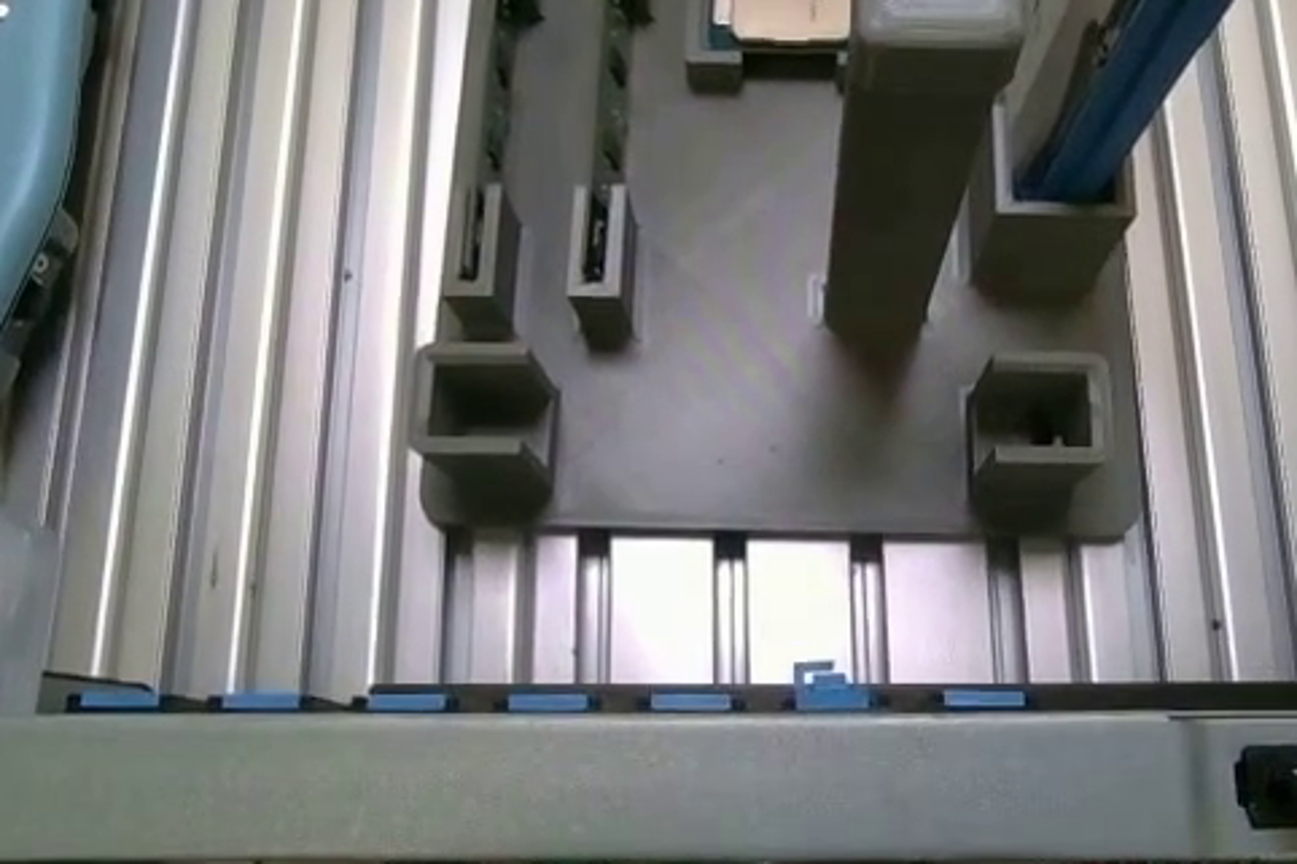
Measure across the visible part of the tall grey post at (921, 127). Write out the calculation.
True size ≈ 2.8 cm
Endpoints: (843, 120), (983, 133)
Size in pixels = √((983 − 843)² + (133 − 120)²) = 141 px
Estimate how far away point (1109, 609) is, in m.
0.304
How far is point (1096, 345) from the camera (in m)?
0.321
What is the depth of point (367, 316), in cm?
33.1
